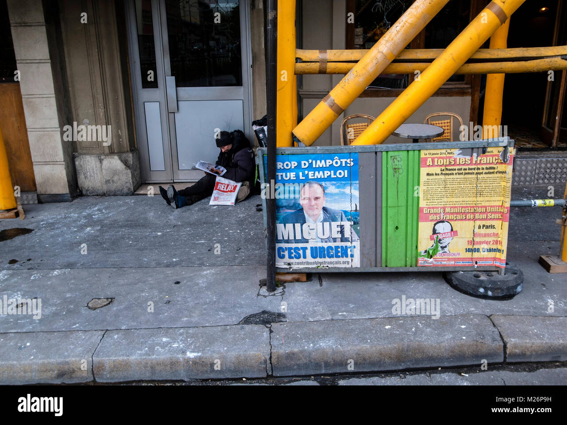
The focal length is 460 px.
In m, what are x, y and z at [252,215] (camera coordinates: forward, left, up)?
(6.20, 0.41, -0.04)

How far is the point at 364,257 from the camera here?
414 cm

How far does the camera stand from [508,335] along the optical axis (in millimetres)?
3433

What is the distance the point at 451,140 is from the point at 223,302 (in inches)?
155

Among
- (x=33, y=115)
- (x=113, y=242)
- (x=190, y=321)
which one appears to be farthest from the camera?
(x=33, y=115)

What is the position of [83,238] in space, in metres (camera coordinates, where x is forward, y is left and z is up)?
(5.55, 2.39, -0.31)

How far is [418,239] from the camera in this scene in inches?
160

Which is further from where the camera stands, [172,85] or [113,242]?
[172,85]

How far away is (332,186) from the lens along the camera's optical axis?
13.1ft

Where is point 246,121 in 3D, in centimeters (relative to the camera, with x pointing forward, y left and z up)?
(735, 58, 145)

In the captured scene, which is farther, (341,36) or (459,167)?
(341,36)

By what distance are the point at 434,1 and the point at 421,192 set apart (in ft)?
5.18

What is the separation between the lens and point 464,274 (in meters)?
4.09

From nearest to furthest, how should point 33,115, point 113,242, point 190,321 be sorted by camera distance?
point 190,321 → point 113,242 → point 33,115

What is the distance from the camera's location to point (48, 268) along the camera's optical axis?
15.6 ft

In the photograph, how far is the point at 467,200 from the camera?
155 inches

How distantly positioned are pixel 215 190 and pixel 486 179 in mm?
3939

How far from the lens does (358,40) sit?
712 cm

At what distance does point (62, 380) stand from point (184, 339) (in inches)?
35.0

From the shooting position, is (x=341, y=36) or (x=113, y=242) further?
(x=341, y=36)

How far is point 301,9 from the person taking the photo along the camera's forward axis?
691 cm

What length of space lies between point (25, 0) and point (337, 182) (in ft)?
17.3
